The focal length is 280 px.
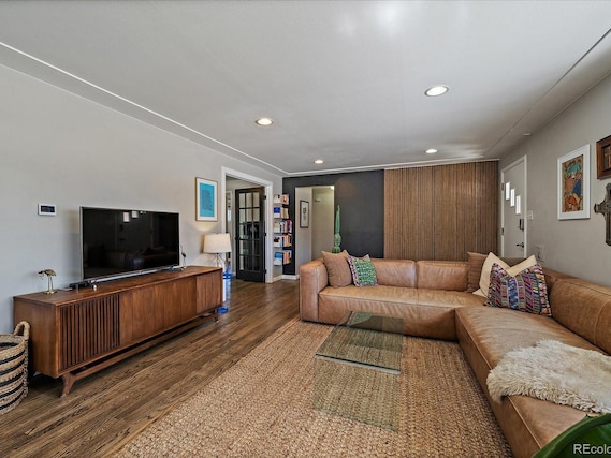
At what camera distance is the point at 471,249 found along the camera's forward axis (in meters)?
4.82

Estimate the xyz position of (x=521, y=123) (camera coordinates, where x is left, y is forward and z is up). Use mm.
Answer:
(-2333, 3049, 1142)

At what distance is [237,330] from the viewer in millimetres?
3066

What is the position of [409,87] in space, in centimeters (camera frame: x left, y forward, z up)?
(-84, 226, 115)

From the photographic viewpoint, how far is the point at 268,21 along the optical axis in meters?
1.53

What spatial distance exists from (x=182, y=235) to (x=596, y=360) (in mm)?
3713

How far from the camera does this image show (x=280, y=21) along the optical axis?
1.53m

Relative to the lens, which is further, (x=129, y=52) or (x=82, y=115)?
(x=82, y=115)

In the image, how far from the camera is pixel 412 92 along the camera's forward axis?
7.73ft

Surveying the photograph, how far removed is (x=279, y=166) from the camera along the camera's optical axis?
5.18 meters

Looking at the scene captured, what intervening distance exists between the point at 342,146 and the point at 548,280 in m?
2.70

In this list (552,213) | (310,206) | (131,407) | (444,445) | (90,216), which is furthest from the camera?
(310,206)

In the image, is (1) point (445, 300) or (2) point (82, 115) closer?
(2) point (82, 115)

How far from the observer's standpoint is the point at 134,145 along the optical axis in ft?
9.32

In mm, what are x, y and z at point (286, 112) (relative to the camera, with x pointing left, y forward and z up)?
(195, 2709, 1150)

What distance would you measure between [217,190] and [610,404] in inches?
160

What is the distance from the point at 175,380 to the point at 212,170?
2744 millimetres

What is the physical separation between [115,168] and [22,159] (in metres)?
0.70

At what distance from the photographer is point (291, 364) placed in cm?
235

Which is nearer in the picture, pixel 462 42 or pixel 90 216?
pixel 462 42

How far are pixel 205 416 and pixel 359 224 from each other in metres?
4.39

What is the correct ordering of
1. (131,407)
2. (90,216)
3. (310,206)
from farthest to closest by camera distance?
(310,206)
(90,216)
(131,407)

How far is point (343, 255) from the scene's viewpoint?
11.9 ft
